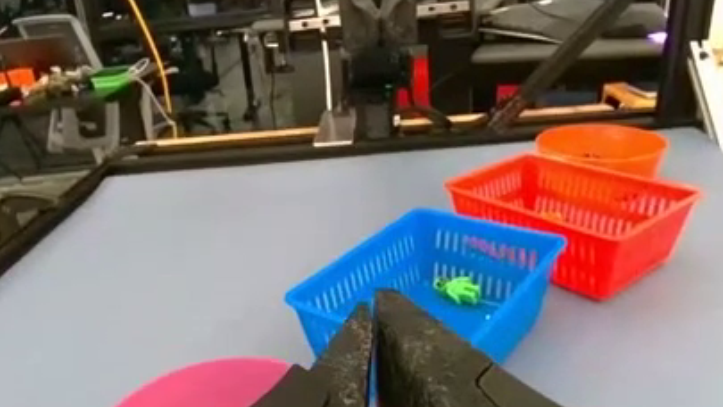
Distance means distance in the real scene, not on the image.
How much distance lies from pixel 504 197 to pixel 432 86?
1.988 feet

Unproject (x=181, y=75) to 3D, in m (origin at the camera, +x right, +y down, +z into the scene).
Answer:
(-1.118, -0.789, 3.501)

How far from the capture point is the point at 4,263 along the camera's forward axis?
0.51 m

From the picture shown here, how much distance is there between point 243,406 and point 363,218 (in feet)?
0.96

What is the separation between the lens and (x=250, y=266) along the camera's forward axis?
0.49 m

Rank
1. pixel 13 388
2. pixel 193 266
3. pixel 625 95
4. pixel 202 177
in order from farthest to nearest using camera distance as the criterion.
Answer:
pixel 625 95 > pixel 202 177 > pixel 193 266 > pixel 13 388

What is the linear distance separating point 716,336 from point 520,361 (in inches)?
4.78

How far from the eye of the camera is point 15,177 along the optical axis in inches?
134.27

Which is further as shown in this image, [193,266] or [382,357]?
[193,266]

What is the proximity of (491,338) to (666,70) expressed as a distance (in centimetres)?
55.8

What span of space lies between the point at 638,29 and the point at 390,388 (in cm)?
106.6

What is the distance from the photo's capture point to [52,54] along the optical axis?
2.35m

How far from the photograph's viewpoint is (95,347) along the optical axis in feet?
1.28

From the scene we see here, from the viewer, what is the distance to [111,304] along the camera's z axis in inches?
17.41

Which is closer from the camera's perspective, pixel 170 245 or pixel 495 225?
pixel 495 225

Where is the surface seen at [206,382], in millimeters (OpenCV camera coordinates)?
(-82, 95, 296)

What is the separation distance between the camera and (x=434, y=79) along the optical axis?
3.566 feet

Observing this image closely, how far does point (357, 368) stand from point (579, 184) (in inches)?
18.50

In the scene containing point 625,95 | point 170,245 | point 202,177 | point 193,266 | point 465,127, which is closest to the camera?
point 193,266

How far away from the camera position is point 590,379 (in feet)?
1.11

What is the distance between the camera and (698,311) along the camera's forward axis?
394mm

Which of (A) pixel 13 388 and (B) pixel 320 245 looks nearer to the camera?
(A) pixel 13 388

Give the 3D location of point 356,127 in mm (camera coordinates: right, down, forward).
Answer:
(-9, -99, 762)
